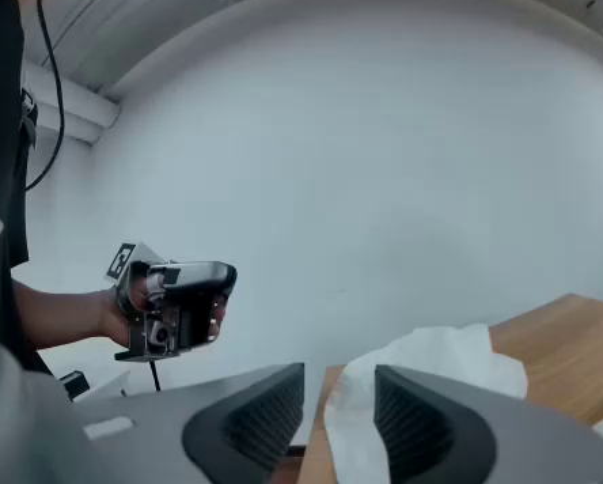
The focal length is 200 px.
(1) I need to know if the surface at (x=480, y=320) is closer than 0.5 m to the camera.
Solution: no
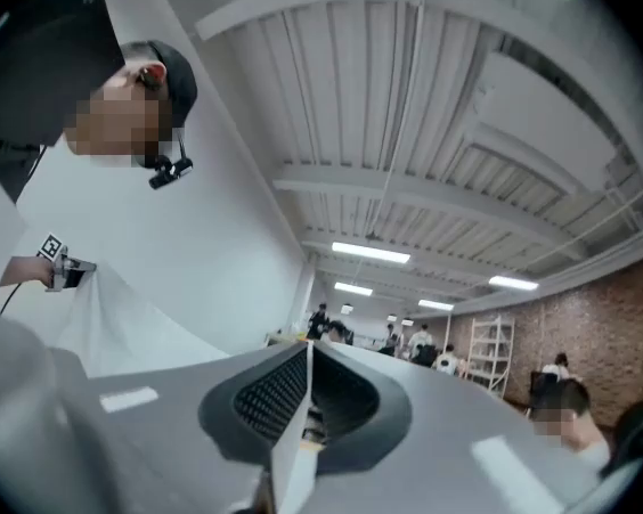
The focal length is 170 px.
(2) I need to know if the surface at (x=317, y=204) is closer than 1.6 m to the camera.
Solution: no
